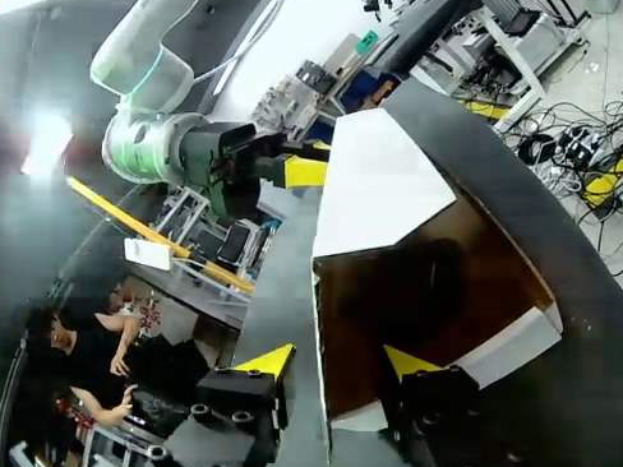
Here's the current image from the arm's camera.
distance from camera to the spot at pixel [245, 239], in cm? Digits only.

214.8

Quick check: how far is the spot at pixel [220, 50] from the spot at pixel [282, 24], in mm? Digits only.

1141

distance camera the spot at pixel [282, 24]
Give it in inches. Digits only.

142.5

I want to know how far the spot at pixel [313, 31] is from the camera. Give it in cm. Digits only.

363.0

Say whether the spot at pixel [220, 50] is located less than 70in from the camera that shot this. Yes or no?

No

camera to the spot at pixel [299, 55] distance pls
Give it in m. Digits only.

3.964

